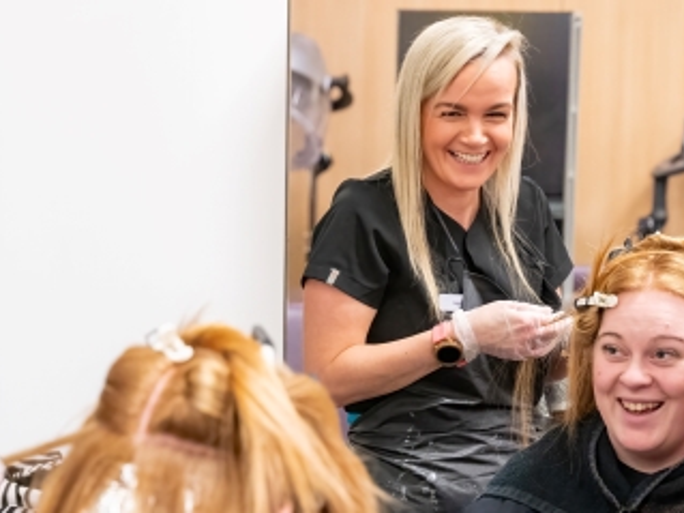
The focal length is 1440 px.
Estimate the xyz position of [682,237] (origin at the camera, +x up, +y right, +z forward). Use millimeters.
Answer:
(31, 553, 2374)

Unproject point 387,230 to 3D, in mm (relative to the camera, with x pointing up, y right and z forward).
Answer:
(42, 74, 2388)

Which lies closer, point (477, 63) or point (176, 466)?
point (176, 466)

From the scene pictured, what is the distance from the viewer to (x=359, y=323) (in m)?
2.38

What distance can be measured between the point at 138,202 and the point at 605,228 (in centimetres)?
80

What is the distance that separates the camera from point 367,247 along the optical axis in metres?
2.39

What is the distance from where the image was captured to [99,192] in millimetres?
2523

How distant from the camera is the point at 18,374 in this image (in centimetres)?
258

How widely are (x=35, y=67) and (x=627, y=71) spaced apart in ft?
3.31

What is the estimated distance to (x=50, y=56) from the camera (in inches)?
98.5

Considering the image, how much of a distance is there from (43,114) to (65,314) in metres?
0.36

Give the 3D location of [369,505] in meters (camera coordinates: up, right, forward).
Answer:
(-0.25, 0.03, 1.43)

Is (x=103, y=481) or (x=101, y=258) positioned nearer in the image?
(x=103, y=481)

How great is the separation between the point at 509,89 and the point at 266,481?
47.4 inches

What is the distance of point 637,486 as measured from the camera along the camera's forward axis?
88.5 inches

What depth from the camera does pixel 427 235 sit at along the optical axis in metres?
2.39

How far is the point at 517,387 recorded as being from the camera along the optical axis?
2.40 meters

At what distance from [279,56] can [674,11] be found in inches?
25.8

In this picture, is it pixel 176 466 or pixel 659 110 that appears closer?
pixel 176 466

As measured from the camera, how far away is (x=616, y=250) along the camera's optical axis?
7.73 feet

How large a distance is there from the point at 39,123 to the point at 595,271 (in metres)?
0.99
